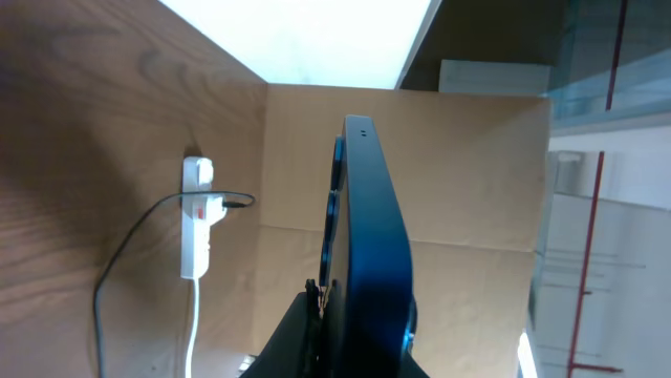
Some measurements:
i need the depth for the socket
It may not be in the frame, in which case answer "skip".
558 millimetres
